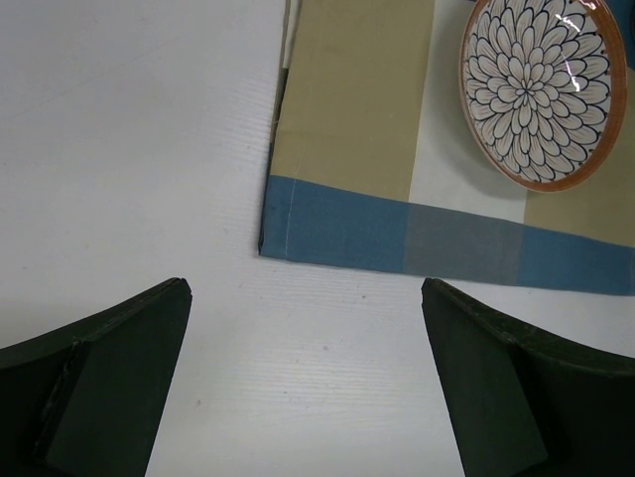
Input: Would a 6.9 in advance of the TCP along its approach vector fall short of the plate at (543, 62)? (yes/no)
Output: Yes
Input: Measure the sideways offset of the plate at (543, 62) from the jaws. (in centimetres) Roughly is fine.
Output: My estimate is 23 cm to the right.
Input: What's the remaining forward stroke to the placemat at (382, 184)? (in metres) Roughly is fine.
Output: Roughly 0.18 m ahead of the tips.
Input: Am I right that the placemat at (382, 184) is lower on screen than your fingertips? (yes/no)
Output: No.
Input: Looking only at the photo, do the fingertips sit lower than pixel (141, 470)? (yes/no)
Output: No.
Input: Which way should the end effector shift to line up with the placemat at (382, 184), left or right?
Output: Hmm, right.
